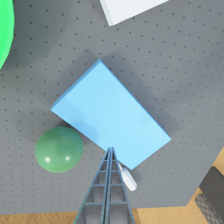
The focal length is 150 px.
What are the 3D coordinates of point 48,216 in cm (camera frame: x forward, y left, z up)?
(56.3, 22.5, -37.4)

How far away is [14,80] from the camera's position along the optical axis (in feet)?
0.601

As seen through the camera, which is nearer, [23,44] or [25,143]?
[23,44]

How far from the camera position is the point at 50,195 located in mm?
277

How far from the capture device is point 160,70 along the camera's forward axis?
7.94 inches

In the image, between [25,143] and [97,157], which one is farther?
[97,157]

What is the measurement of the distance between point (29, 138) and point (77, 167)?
0.287 feet

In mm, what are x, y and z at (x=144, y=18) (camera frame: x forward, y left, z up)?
(172, -37, 105)

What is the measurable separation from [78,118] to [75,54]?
75mm

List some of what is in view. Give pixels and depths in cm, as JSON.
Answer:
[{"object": "screwdriver", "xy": [127, 178], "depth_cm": 26.4}, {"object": "box", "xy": [110, 116], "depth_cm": 19.8}, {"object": "ball", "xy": [58, 149], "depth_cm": 17.4}]

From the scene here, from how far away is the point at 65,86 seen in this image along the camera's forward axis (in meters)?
0.195

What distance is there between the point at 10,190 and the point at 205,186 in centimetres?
197.5

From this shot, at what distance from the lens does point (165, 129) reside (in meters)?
0.248

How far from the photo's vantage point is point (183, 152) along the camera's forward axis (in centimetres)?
27.9

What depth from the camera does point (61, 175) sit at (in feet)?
0.855

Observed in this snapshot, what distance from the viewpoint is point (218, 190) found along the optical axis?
1.507 meters

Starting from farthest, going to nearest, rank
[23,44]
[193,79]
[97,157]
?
1. [97,157]
2. [193,79]
3. [23,44]

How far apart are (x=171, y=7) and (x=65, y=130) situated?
0.187 m
